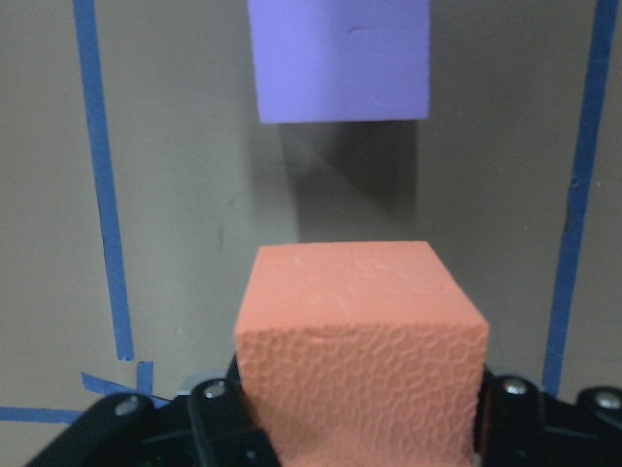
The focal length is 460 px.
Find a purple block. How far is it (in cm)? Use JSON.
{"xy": [337, 60], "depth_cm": 15.4}
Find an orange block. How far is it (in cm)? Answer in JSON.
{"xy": [362, 338], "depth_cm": 10.7}
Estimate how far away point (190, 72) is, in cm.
21.8
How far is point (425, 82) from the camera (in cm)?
15.5
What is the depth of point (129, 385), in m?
0.264
